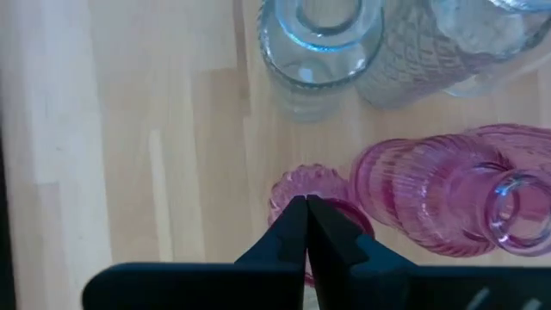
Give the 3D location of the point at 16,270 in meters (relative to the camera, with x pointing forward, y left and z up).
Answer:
(0.270, 0.255, -0.110)

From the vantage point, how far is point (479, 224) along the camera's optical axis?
0.349 ft

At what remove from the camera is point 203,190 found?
0.874 feet

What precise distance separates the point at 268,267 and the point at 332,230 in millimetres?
43

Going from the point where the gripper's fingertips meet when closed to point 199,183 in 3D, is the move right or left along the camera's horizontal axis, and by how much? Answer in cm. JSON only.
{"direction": "left", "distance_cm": 8.5}

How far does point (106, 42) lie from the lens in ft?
0.882

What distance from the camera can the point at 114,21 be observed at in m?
0.269

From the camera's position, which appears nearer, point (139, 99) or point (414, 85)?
point (414, 85)

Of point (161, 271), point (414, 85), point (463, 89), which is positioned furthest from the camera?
point (463, 89)

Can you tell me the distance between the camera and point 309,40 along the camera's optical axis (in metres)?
0.095

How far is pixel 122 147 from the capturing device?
269 mm

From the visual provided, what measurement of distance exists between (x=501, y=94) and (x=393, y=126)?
0.352ft

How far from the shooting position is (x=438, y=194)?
118 mm

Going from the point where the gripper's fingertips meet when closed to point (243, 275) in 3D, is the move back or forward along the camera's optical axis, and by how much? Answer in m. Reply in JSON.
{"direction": "back", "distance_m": 0.075}

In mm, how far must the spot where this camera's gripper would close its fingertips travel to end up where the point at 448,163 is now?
68

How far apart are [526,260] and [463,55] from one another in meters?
0.257

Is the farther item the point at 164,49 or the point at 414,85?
the point at 164,49

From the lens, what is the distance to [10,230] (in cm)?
27.0

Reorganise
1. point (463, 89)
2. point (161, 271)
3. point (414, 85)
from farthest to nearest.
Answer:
point (463, 89) → point (414, 85) → point (161, 271)

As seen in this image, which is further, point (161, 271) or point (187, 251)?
point (187, 251)

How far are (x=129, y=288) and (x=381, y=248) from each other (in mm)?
53

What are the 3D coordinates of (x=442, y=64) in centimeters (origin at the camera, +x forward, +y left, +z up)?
(12.4, -7.4, 4.2)

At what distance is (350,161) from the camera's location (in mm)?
261

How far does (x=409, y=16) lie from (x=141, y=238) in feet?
0.911

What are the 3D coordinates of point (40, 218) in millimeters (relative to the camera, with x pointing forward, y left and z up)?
(270, 232, -59)

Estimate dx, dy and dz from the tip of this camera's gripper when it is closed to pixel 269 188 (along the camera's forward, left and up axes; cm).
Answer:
(15.5, 1.9, -0.9)

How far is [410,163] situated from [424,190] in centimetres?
1.8
